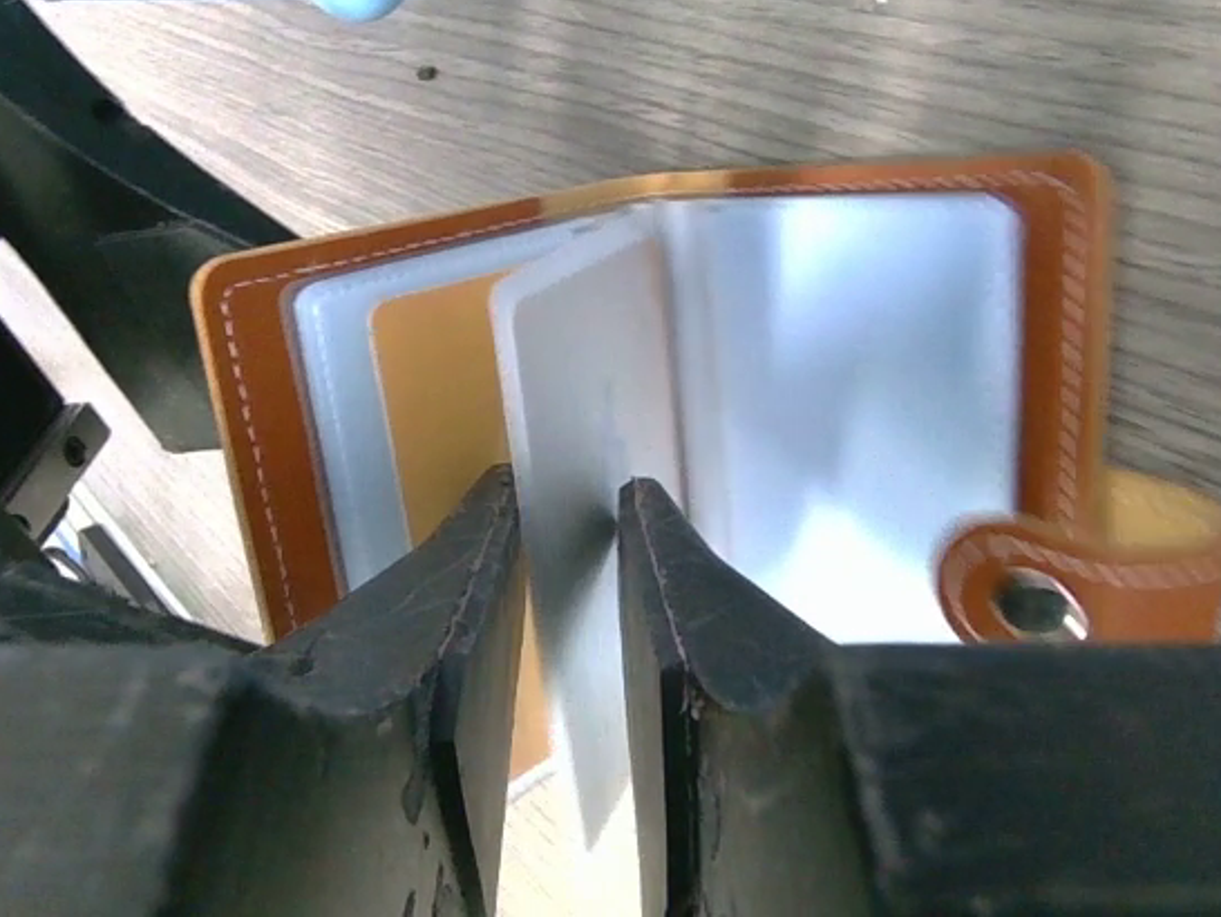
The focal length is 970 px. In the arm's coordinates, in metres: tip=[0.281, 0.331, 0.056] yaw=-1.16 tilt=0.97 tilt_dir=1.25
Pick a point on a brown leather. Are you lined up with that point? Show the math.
Brown leather: at (434, 352)
Spot straight below the gripper: (691, 448)
Error right in the picture ≈ -0.007 m
Error up in the picture ≈ 0.025 m
Picture right, in the arm's axes = (cos(yaw), sin(yaw)) = (cos(-1.16), sin(-1.16)) = (0.399, -0.917)
Picture up, in the arm's axes = (-sin(yaw), cos(yaw)) = (0.917, 0.399)
Move = error right * picture right + error up * picture up = -0.007 * (0.399, -0.917) + 0.025 * (0.917, 0.399) = (0.020, 0.016) m
Goal = tip + move = (0.281, 0.331) + (0.020, 0.016) = (0.301, 0.347) m
Length of the move = sqrt(0.020^2 + 0.016^2) = 0.026 m
Lined up (within 0.02 m)? 0.026 >= 0.02, so no
